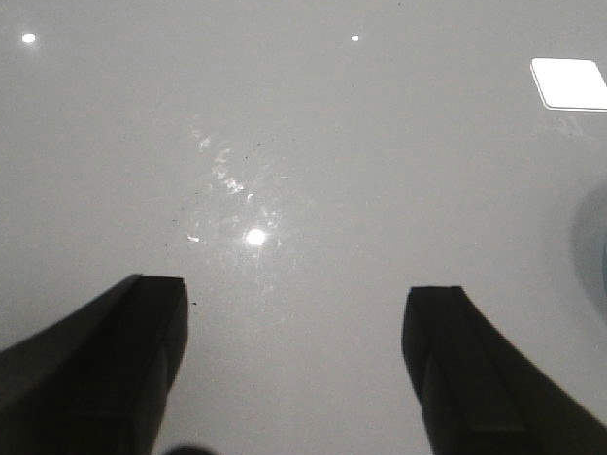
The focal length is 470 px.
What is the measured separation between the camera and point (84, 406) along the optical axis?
7.4 cm

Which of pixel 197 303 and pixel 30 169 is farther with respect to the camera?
pixel 30 169

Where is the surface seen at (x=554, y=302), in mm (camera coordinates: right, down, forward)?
(177, 53, 341)

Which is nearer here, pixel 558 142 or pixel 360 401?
pixel 360 401

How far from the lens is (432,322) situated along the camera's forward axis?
9.6cm

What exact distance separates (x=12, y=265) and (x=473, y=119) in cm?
39.2

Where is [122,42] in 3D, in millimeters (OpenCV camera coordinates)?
(-180, -185, 471)

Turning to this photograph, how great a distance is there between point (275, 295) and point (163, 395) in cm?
24.3

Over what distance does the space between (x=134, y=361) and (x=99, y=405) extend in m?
0.010

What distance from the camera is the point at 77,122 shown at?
1.354 ft

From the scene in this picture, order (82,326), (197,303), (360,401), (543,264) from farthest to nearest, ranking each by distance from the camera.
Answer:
(543,264) → (197,303) → (360,401) → (82,326)

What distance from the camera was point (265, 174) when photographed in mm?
391

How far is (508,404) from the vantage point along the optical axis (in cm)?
7.6

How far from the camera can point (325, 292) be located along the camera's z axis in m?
0.338

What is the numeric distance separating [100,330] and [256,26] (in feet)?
1.522

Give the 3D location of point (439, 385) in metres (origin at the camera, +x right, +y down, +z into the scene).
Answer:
(0.023, 0.027, 0.084)

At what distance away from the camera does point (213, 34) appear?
482 mm

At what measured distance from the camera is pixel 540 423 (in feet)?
0.235

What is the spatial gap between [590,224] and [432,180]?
0.410 feet

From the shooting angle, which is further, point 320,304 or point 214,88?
point 214,88

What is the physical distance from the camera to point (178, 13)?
49.8 centimetres

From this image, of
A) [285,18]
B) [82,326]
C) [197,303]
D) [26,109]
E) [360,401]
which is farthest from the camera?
[285,18]
